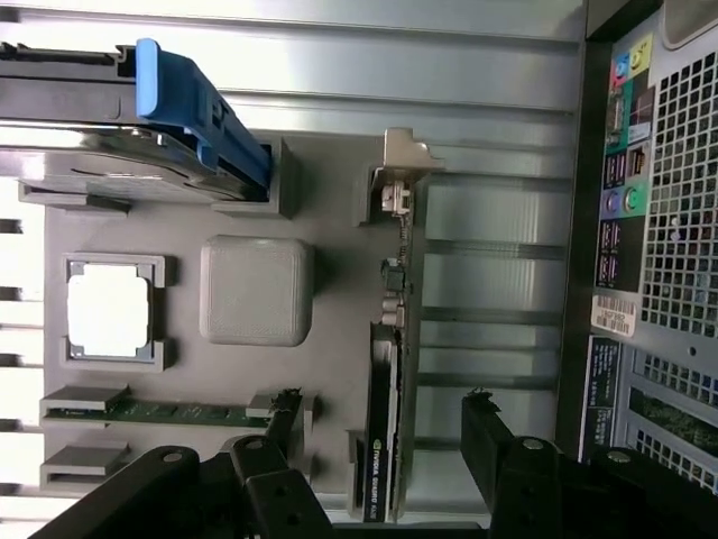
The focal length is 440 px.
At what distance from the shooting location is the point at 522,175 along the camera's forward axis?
25.6cm

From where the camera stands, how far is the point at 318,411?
0.857 ft

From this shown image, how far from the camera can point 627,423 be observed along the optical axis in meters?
0.241

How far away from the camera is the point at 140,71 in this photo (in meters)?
0.092

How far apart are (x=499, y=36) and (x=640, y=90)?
82 millimetres

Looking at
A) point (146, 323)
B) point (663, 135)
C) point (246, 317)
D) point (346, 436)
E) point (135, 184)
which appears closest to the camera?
point (246, 317)

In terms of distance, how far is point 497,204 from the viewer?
0.846 ft

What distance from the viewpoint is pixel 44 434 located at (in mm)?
261

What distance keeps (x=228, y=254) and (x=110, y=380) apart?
19.1 centimetres

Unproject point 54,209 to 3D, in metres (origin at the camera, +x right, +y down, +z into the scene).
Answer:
(-0.175, -0.038, 0.251)

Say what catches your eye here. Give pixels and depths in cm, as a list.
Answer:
- gray tray (337, 170): 25.3 cm
- gpu (398, 336): 18.1 cm

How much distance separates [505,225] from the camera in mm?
258

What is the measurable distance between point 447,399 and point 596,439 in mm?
87

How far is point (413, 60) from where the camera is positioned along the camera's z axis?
0.253 m

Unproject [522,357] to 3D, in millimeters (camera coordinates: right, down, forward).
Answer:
(98, 49, 263)

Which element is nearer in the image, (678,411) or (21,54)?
(21,54)

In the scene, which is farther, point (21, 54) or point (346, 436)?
point (346, 436)

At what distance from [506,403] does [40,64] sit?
10.38 inches
